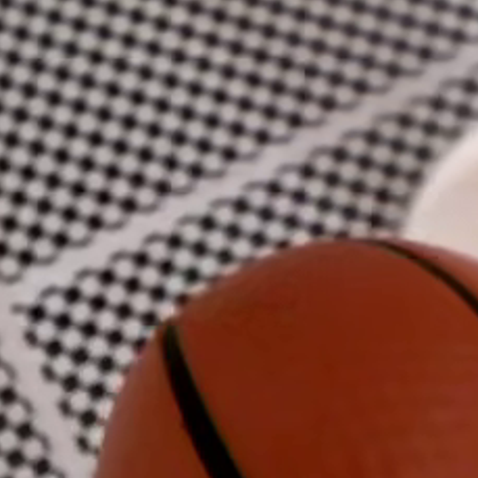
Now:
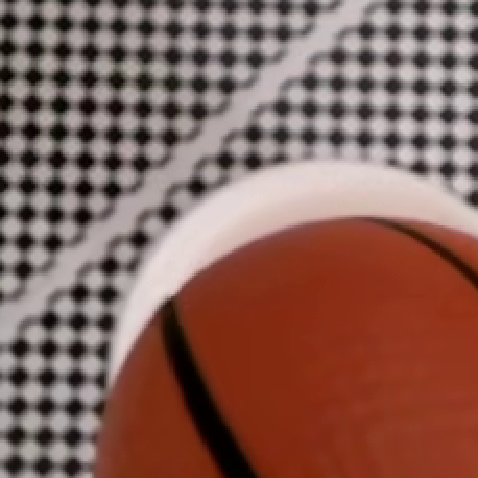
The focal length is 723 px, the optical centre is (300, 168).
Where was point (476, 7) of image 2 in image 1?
out of view
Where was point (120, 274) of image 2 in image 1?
[315, 181]
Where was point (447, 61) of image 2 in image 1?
out of view
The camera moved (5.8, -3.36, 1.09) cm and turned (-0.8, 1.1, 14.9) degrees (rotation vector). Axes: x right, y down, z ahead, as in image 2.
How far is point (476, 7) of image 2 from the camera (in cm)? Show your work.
In image 1: out of view, so can't triangulate
Depth ≈ 24.0 cm
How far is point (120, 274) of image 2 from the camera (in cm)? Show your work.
In image 1: (315, 181)
Lens distortion: small
With the camera's turn undone = (315, 181) rotated by (0.8, -1.1, -14.9) degrees = (303, 169)
Disparity in x = 303 - 120 = 183 px
Pixels from centre = 303 - 300 = 3 px
Depth = (focal length × move right - pixels from centre × move ahead) / disparity = (723 × 5.8 - 3 × 1.09) / 183 = (4193.4 - 3.27) / 183 = 4190.13 / 183 = 22.9 cm
